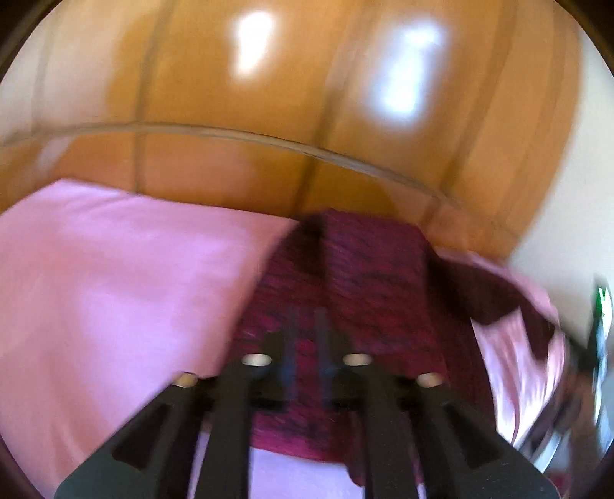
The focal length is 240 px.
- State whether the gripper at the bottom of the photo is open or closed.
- The gripper's two dark fingers look slightly apart, so it is at least partly open.
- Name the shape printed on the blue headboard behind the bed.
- The headboard isn't blue; it is a glossy orange-brown wood colour, with no printed shape visible.
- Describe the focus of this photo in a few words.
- Soft and blurry overall
- Estimate the camera's range to the pink bedcover near (115, 288). Roughly is fine.
- The pink bedcover near (115, 288) sits about 25 cm away.
